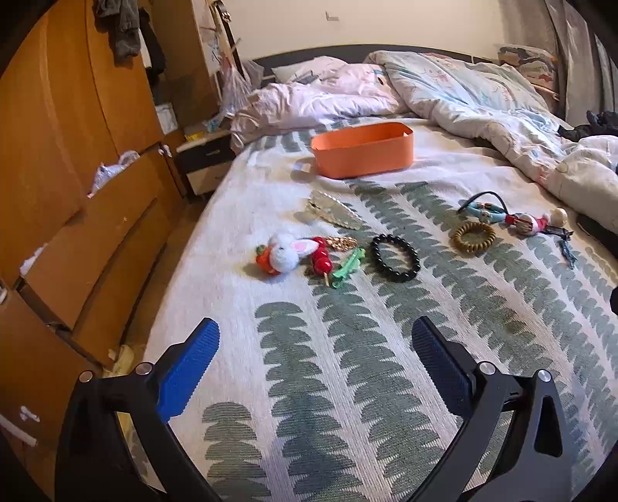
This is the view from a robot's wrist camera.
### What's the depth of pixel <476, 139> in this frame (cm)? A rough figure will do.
about 49 centimetres

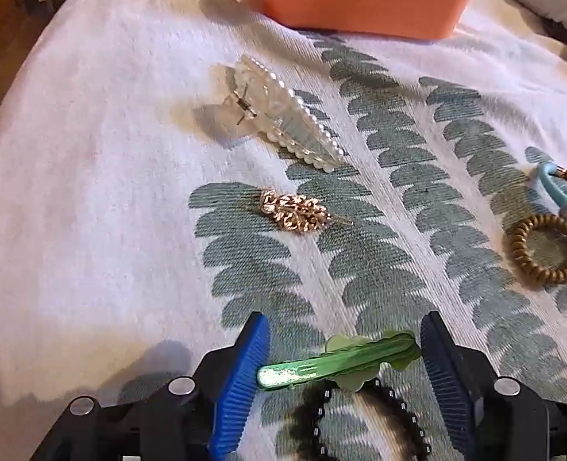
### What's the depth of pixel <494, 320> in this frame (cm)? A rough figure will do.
about 17 centimetres

